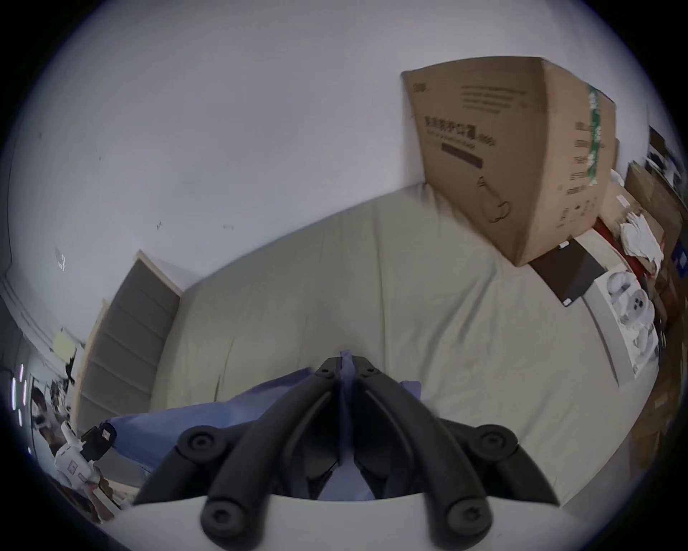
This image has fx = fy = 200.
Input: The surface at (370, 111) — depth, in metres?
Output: 0.597 m
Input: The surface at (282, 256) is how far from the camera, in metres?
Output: 0.817 m
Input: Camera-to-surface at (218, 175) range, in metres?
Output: 0.674 m
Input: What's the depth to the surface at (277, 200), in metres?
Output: 0.804 m
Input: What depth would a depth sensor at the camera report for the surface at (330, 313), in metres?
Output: 0.544 m
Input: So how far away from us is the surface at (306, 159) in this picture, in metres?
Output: 0.702 m
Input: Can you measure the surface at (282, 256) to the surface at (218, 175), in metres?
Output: 0.446 m
